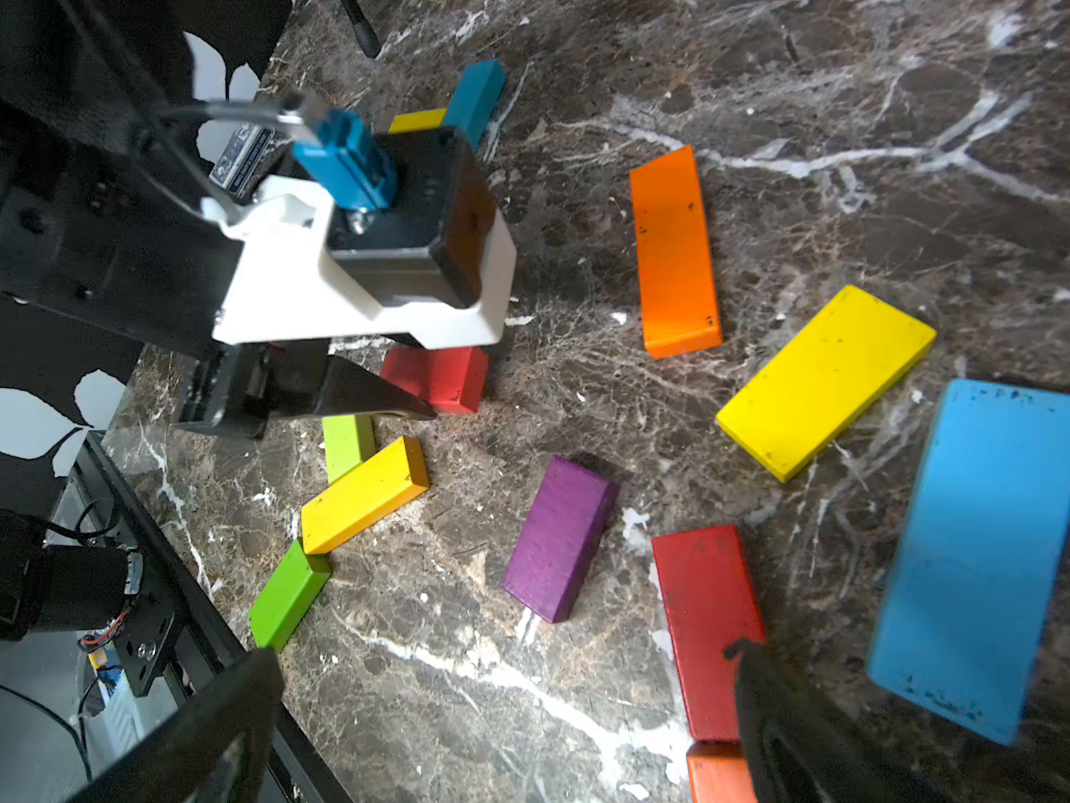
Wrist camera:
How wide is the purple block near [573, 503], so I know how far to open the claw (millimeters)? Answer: 31 millimeters
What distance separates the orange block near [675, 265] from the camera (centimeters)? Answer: 19.2 centimeters
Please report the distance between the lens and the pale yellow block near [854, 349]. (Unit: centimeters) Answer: 14.8 centimeters
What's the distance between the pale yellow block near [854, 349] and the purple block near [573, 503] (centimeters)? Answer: 10.9 centimeters
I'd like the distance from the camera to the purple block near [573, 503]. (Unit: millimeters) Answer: 188 millimeters
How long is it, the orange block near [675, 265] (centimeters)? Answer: 9.0 centimeters
